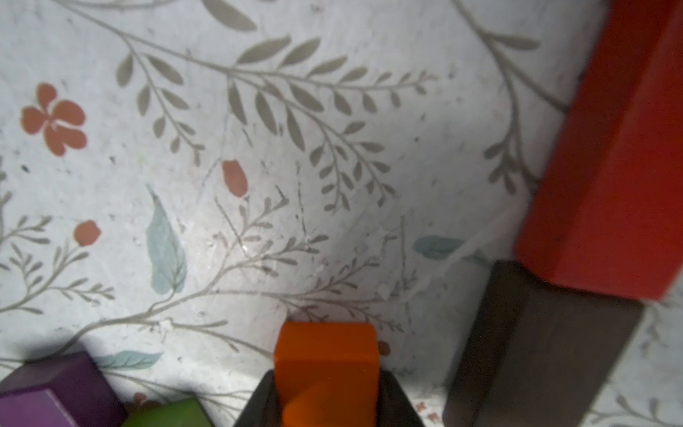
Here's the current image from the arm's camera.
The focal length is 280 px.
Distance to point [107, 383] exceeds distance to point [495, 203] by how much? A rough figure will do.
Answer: 1 inch
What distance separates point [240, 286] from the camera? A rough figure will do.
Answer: 3 inches
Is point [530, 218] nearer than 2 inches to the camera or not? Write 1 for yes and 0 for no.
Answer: 0
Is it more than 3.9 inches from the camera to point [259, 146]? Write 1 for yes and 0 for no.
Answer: 0
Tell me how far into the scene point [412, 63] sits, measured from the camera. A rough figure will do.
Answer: 3 inches
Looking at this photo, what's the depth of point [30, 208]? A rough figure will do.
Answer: 3 inches
